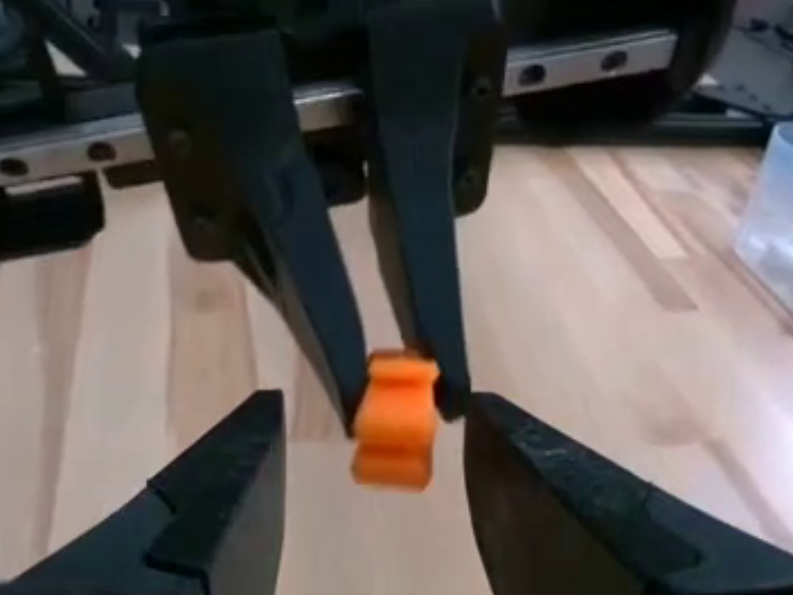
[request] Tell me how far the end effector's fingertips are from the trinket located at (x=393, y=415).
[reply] 0.004 meters
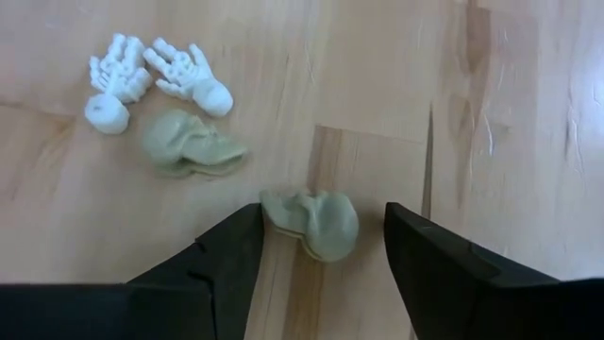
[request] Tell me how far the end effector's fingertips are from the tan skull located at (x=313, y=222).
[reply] 0.014 meters
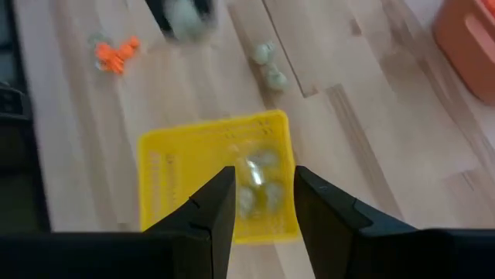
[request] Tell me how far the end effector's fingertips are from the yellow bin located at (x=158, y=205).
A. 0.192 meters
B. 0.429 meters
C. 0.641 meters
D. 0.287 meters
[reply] A
